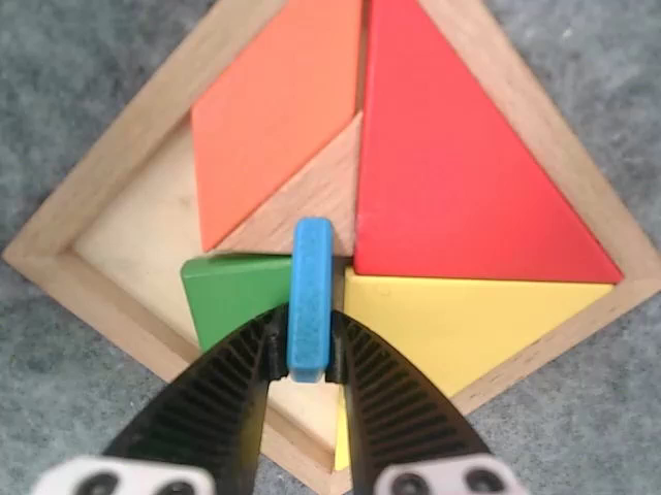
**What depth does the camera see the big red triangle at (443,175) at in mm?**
107 millimetres.

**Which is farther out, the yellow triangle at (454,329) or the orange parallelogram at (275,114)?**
The yellow triangle.

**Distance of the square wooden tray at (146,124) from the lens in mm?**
105 millimetres.

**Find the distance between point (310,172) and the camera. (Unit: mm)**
107 millimetres.

